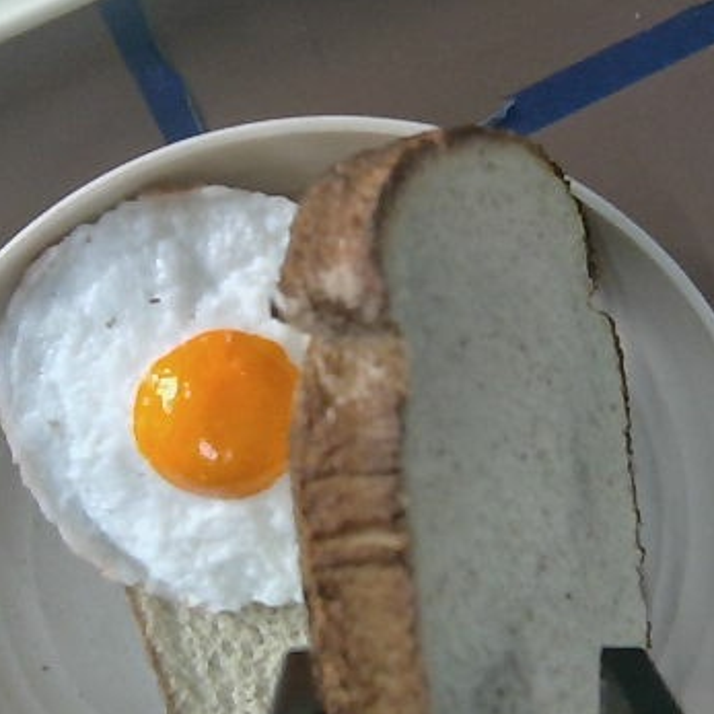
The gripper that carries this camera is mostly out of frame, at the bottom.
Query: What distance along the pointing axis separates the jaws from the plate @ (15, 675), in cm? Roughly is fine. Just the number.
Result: 6
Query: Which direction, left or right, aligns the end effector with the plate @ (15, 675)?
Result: left
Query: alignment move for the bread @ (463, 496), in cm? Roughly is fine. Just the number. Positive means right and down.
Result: [+0, -4]
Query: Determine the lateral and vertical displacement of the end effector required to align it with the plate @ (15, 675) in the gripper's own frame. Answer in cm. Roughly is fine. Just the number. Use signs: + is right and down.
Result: [-10, +2]
